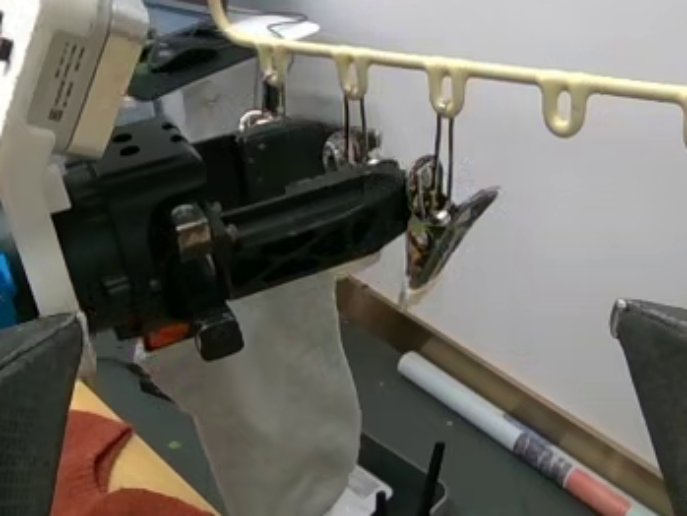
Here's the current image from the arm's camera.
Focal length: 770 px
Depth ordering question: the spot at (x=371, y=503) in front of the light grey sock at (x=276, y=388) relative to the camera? no
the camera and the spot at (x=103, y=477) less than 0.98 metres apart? yes
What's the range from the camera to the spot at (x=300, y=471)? approx. 32.1 centimetres
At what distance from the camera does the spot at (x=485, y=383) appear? approx. 124.6 centimetres
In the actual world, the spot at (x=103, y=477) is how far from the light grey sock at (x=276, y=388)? approx. 17.5 centimetres
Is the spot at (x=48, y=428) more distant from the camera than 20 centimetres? no
